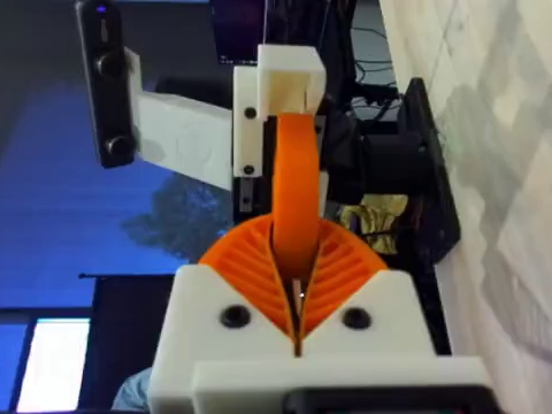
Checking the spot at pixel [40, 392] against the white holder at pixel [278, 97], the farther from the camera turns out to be the spot at pixel [40, 392].
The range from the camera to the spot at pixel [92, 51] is 30.7 cm.
